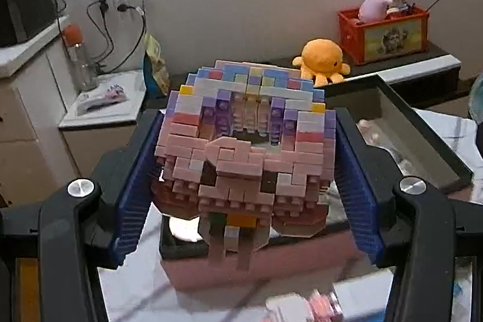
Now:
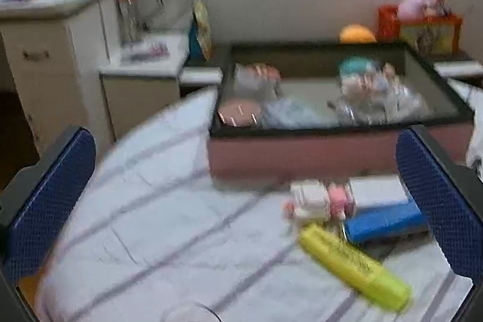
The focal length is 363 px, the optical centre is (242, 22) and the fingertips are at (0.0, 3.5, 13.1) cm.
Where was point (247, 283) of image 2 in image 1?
out of view
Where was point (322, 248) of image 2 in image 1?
out of view
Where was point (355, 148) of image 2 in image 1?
[335, 246]
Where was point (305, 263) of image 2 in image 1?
out of view
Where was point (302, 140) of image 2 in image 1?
[272, 249]
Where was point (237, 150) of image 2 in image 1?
[200, 267]
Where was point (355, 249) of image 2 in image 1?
out of view
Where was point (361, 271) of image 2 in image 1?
out of view
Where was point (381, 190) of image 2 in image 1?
[370, 293]
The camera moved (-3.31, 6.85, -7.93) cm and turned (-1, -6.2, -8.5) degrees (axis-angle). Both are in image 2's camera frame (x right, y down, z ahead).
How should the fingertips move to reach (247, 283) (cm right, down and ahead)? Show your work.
Match in image 1: out of view, so can't triangulate
Depth ≈ 21.5 cm
Right of the camera ≈ 0.3 cm
Down from the camera ≈ 19.0 cm
From the fingertips = (right, down, depth) - fingertips = (0.3, 19.0, 21.5) - (0.0, 3.5, 13.1) = (0.3, 15.5, 8.4) cm
Would closing now pinch that exact spot? no
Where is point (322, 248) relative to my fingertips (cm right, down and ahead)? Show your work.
Match in image 1: out of view, so can't triangulate
Depth ≈ 23.2 cm
Right of the camera ≈ 6.0 cm
Down from the camera ≈ 17.2 cm
From the fingertips = (right, down, depth) - fingertips = (6.0, 17.2, 23.2) - (0.0, 3.5, 13.1) = (6.0, 13.7, 10.1) cm
Would closing now pinch that exact spot? no
